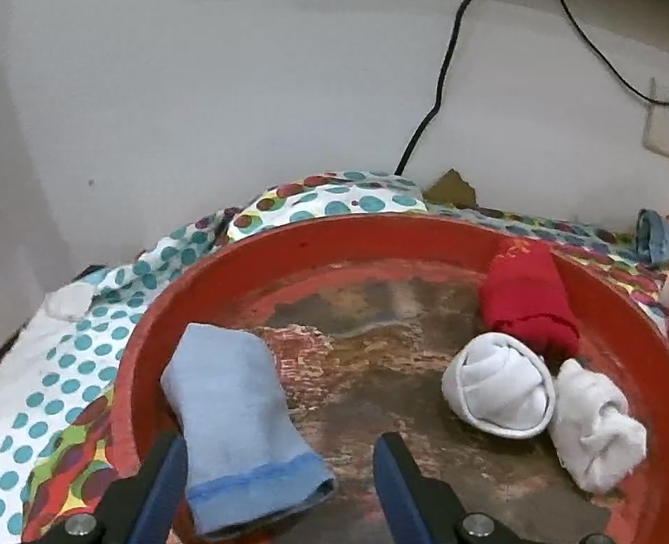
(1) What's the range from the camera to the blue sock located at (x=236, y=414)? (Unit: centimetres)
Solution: Estimated at 16.8 centimetres.
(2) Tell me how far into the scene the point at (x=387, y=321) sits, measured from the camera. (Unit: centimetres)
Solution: I'd estimate 28.8 centimetres.
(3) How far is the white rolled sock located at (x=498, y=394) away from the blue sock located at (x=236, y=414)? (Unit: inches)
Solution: Straight line: 4.7 inches.
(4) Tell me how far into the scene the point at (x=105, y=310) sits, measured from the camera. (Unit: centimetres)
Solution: Roughly 53.5 centimetres.
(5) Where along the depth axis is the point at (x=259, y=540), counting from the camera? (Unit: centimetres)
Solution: Maybe 15.2 centimetres.
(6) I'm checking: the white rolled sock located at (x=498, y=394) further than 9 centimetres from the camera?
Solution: Yep
